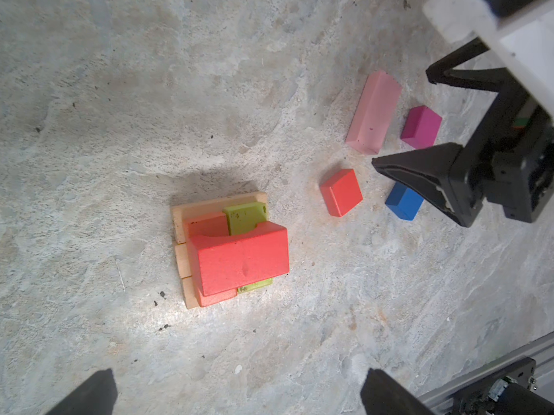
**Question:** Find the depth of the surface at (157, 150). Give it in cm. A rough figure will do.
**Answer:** Looks like 18 cm.

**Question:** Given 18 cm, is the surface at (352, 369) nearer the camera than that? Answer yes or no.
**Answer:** No

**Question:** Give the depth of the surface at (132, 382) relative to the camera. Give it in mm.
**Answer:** It's 192 mm away.

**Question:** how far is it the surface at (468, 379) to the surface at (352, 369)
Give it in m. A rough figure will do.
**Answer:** It comes to 0.24 m.

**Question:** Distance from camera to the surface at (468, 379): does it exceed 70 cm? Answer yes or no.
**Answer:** No

